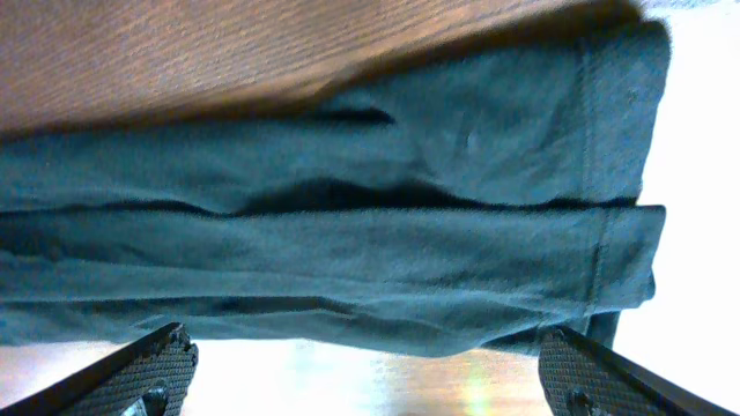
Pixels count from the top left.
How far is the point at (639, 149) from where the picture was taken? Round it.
14 cm

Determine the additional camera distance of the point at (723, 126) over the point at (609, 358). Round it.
7 cm

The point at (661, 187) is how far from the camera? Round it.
16 cm

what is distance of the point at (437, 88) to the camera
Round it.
15 cm

